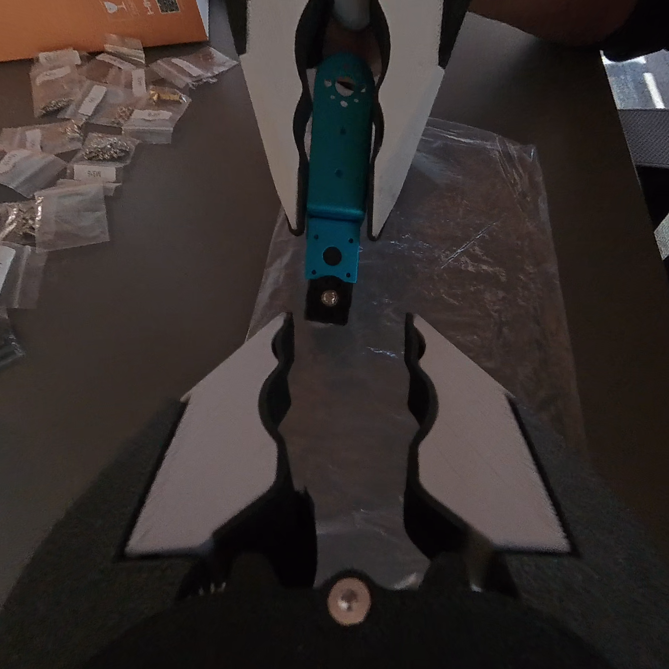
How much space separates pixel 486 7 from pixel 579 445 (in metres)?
0.311

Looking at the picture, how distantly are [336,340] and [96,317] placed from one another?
13.7 cm

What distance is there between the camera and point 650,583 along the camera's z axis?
0.053 metres

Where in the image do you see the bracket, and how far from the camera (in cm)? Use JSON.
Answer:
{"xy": [333, 165], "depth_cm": 16.2}

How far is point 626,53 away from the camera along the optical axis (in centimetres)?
32.2

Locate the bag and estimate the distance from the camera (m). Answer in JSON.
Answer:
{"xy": [467, 244], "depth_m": 0.238}

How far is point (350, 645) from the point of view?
0.150 ft

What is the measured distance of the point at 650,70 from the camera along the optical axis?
5.377ft

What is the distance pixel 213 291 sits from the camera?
0.755ft

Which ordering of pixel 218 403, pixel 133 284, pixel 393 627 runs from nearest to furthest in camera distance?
pixel 393 627, pixel 218 403, pixel 133 284

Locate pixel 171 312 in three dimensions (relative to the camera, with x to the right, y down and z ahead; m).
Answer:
(-0.093, -0.011, 0.224)

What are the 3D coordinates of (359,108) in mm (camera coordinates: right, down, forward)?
(11, -93, 165)

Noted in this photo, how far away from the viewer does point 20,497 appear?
7.01 inches

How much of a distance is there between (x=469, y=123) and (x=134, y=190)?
248 millimetres

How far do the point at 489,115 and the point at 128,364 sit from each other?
1.015 feet

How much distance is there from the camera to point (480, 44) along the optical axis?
0.349 metres

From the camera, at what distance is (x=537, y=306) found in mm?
214

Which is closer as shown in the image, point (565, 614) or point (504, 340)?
point (565, 614)

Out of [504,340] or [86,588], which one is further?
[504,340]
